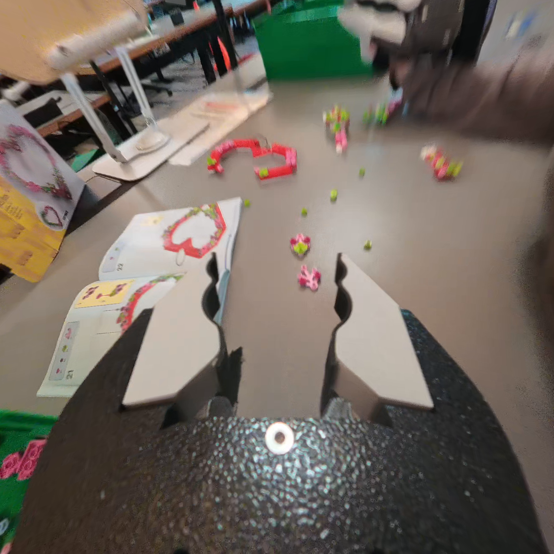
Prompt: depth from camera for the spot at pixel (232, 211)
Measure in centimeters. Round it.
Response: I'd estimate 31 centimeters.

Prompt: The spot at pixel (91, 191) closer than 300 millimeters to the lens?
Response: no

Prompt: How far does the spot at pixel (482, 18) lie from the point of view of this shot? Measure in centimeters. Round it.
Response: Somewhere near 26 centimeters.

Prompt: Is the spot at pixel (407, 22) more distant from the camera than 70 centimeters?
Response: no

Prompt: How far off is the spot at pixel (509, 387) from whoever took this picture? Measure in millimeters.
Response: About 159 millimeters from the camera.

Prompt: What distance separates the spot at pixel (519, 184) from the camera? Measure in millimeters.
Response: Roughly 256 millimeters.

